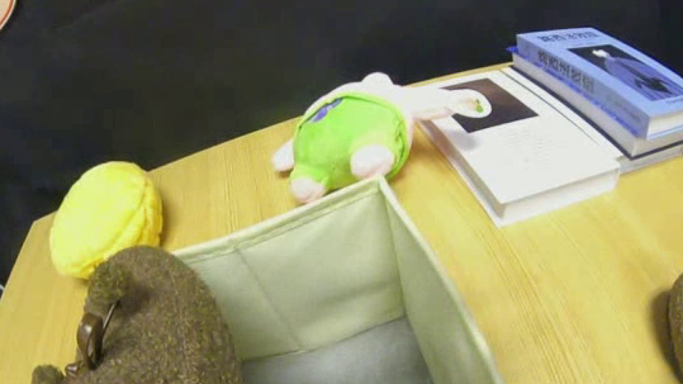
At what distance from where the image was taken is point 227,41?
2.012 feet

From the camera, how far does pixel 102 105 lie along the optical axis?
61.8cm

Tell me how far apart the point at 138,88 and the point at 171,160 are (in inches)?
6.78

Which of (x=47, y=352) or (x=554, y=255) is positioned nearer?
(x=554, y=255)

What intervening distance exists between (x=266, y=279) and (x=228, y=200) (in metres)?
0.334

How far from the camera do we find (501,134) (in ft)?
1.494

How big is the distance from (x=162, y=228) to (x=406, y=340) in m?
0.408

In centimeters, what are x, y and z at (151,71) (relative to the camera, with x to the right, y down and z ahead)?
(-29.3, -23.9, 60.9)

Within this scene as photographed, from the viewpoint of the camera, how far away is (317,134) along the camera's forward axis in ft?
1.425

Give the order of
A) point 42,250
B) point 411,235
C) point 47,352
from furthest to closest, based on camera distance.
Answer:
point 42,250 → point 47,352 → point 411,235

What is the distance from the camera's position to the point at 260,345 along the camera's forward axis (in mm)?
296

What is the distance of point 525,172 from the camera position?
39.8 centimetres

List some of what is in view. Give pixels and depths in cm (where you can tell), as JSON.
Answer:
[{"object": "green plush toy", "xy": [352, 137], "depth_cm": 40.2}, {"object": "open fabric storage box", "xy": [463, 369]}, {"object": "yellow plush ball", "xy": [105, 216], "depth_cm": 44.9}, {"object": "brown suede shoe", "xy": [151, 350], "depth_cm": 12.3}, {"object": "wooden table", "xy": [606, 292]}]

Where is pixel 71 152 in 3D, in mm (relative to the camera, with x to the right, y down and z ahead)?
(-488, -103, 653)

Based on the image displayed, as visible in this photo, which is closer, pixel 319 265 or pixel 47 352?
pixel 319 265

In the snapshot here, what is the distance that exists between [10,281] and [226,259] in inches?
24.55

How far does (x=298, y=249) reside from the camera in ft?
0.802

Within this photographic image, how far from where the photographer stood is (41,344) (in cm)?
41.5
